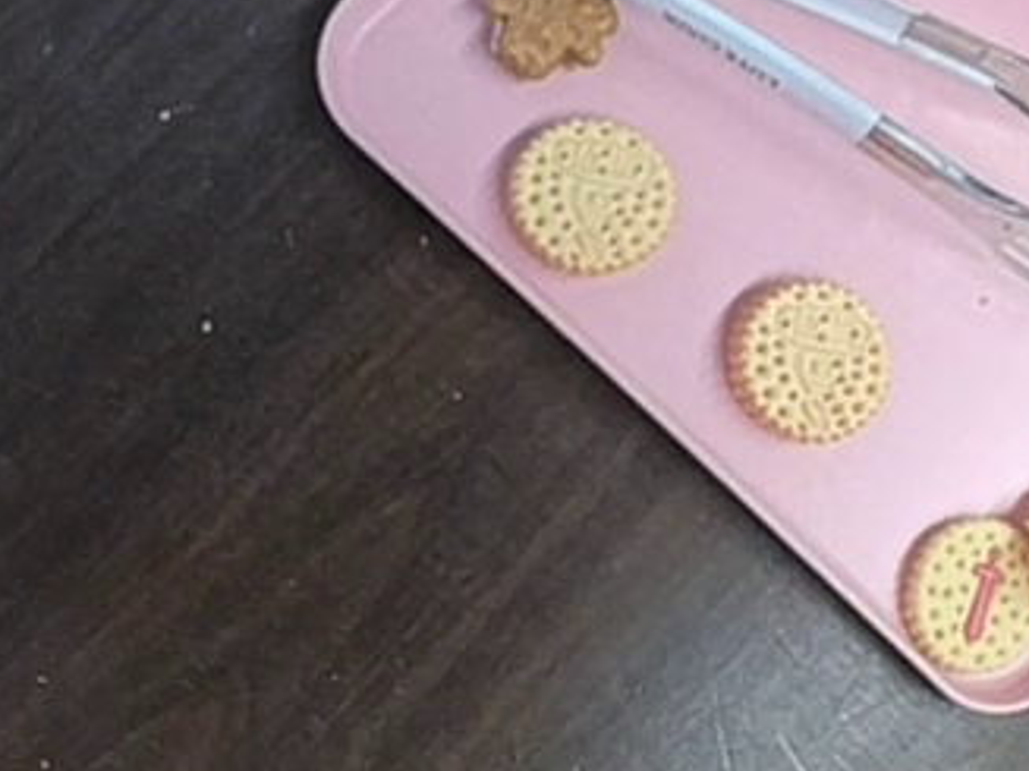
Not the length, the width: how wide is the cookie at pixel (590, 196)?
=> 0.050 metres
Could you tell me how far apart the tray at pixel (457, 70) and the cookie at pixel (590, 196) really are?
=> 0.058 metres
